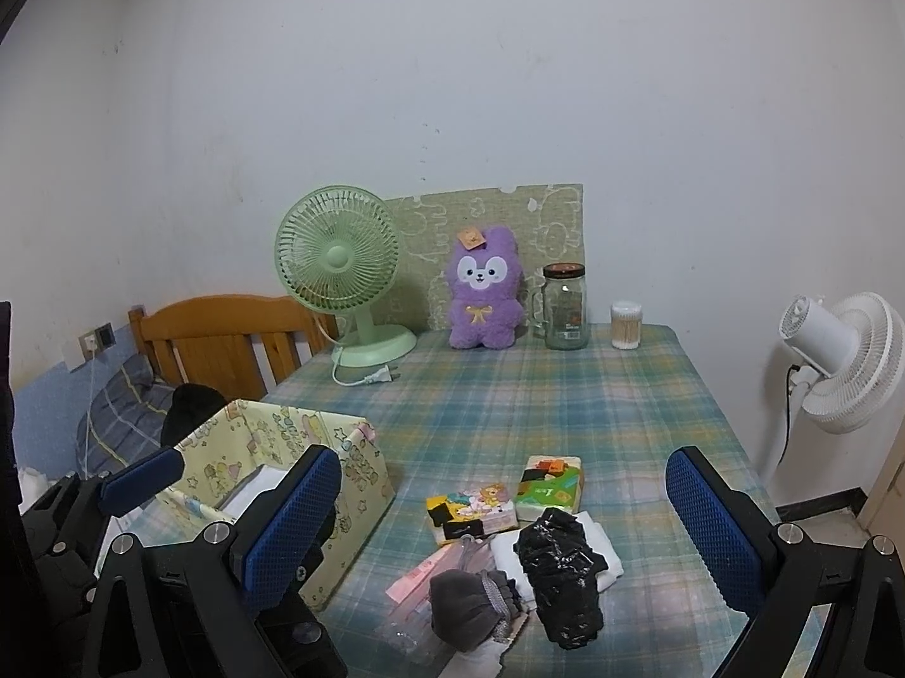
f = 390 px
To get the yellow cartoon-print fabric box at [244, 437] to the horizontal middle of the wrist-camera image, which way does it need to be moved sideways? -> Right.
Is the purple plush toy at [483, 277] narrower than 5.5 cm or not? -> No.
When the yellow cartoon-print fabric box at [244, 437] is moved to the purple plush toy at [483, 277], does it go right or left in the photo? -> Right.
Which way must the green desk fan at [335, 243] move to reach the purple plush toy at [483, 277], left or right? -> Right.
If the green desk fan at [335, 243] were pushed to the yellow cartoon-print fabric box at [244, 437], would it move closer to the viewer or farther from the viewer? -> Closer.
